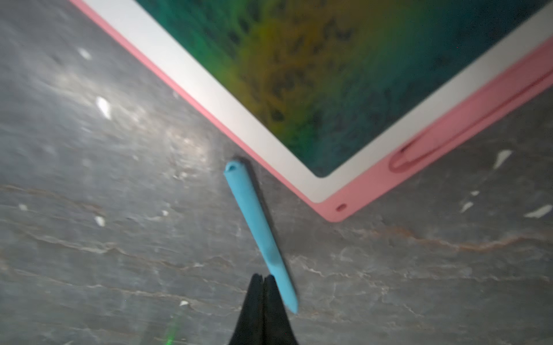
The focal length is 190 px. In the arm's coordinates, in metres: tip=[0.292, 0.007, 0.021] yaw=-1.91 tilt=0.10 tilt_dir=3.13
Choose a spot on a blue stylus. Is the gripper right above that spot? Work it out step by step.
Blue stylus: pixel (237, 175)
Spot straight below the gripper: (269, 261)
Gap right in the image ≈ -0.013 m
Gap up in the image ≈ 0.052 m
Image right, in the arm's axes = (cos(yaw), sin(yaw)) = (cos(-1.91), sin(-1.91)) = (-0.333, -0.943)
Image up, in the arm's axes = (-sin(yaw), cos(yaw)) = (0.943, -0.333)
Move = gap right · image right + gap up · image up = -0.013 · (-0.333, -0.943) + 0.052 · (0.943, -0.333) = (0.053, -0.005) m
New position = tip + move = (0.292, 0.007) + (0.053, -0.005) = (0.345, 0.002) m
Distance to move = √(0.053² + (-0.005)²) = 0.053 m
Lined up (within 0.02 m)? 0.053 ≥ 0.02, so no
